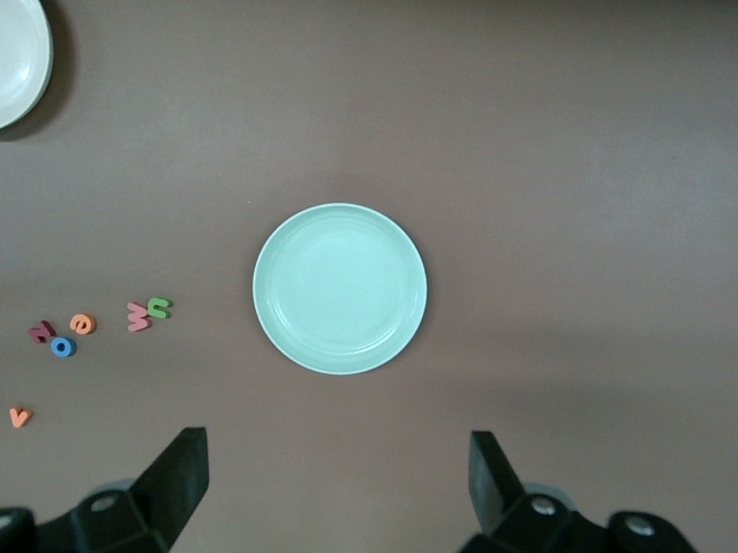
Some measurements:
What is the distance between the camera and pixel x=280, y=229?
50.0 cm.

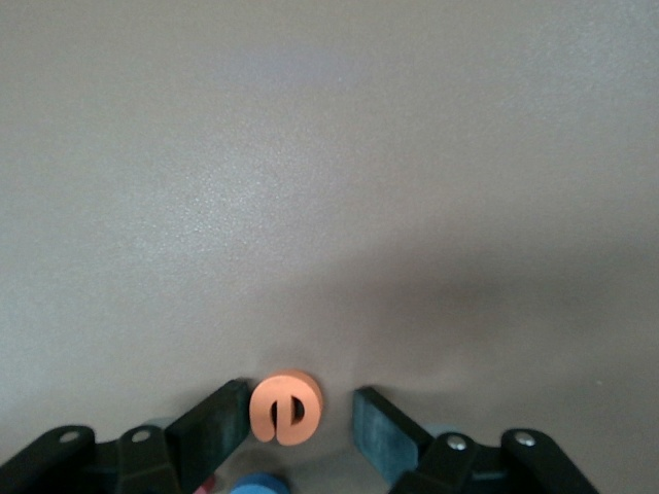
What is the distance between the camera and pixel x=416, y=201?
14.4 cm.

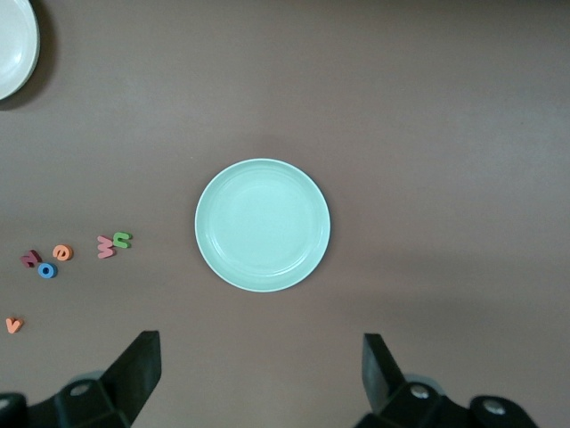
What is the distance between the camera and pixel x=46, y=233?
54.6 cm.

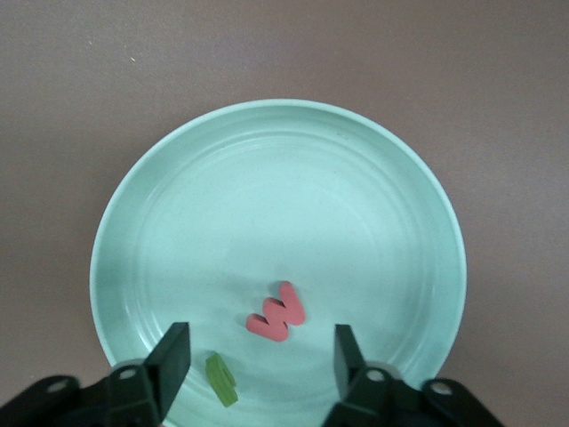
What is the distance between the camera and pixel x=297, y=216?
19.8 cm.

